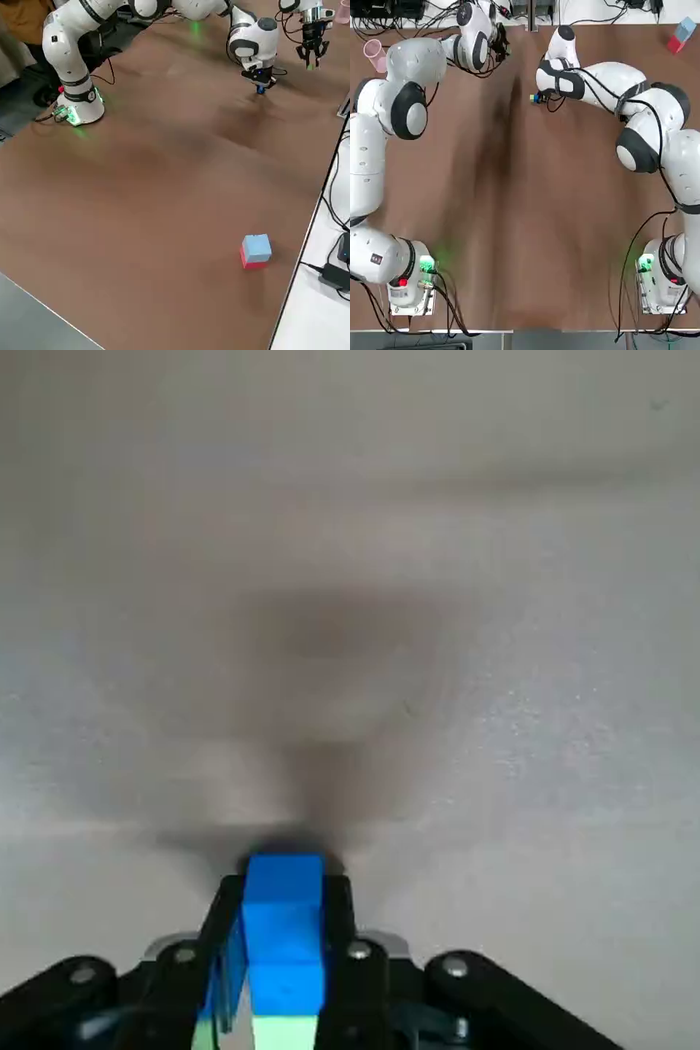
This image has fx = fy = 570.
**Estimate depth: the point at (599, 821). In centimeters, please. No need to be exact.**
around 15 cm

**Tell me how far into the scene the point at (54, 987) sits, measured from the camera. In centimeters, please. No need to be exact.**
around 10 cm

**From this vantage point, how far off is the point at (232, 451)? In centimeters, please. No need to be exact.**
around 12 cm

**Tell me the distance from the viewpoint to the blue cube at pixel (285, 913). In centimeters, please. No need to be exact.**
around 13 cm

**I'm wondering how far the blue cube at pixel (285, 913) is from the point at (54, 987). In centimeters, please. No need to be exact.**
around 5 cm

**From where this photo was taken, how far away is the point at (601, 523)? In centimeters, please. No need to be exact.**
around 12 cm

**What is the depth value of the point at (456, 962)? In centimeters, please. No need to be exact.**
around 10 cm

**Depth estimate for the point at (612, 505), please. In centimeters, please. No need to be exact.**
around 12 cm

